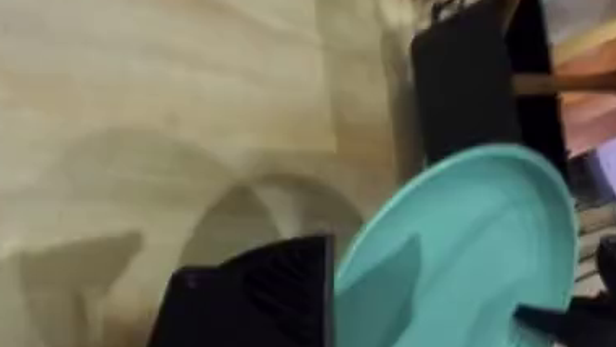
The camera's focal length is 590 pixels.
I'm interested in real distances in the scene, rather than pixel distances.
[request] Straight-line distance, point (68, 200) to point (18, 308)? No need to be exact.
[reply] about 6 cm
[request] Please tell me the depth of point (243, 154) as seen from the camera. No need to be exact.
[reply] about 41 cm
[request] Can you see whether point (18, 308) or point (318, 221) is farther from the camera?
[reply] point (318, 221)
